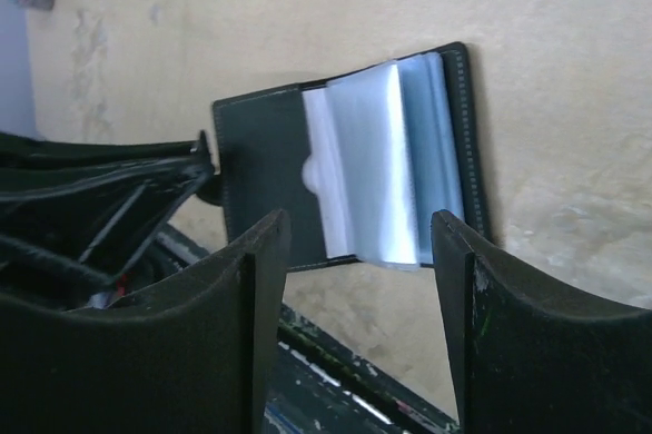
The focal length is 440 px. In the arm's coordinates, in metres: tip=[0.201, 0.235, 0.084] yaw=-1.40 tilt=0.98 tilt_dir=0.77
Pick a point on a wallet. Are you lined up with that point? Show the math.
Wallet: at (367, 150)
Where the gripper would land if lowered vertically: (447, 193)
Offset right in the image ≈ -0.041 m
Offset up in the image ≈ 0.018 m
Image right, in the arm's axes = (cos(yaw), sin(yaw)) = (cos(-1.40), sin(-1.40)) = (0.170, -0.985)
Image up, in the arm's axes = (-sin(yaw), cos(yaw)) = (0.985, 0.170)
Move = offset right * image right + offset up * image up = -0.041 * (0.170, -0.985) + 0.018 * (0.985, 0.170) = (0.011, 0.043) m
New position = tip + move = (0.201, 0.235) + (0.011, 0.043) = (0.212, 0.278) m
Distance to move = sqrt(0.011^2 + 0.043^2) = 0.044 m
Lined up (within 0.02 m)? 0.044 >= 0.02, so no
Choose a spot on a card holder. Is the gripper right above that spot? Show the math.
Card holder: at (263, 127)
Where the gripper would land if lowered vertically: (447, 193)
Offset right in the image ≈ -0.112 m
Offset up in the image ≈ 0.028 m
Image right, in the arm's axes = (cos(yaw), sin(yaw)) = (cos(-1.40), sin(-1.40)) = (0.170, -0.985)
Image up, in the arm's axes = (-sin(yaw), cos(yaw)) = (0.985, 0.170)
Move = offset right * image right + offset up * image up = -0.112 * (0.170, -0.985) + 0.028 * (0.985, 0.170) = (0.009, 0.115) m
New position = tip + move = (0.201, 0.235) + (0.009, 0.115) = (0.210, 0.350) m
Distance to move = sqrt(0.009^2 + 0.115^2) = 0.115 m
Lined up (within 0.02 m)? 0.115 >= 0.02, so no
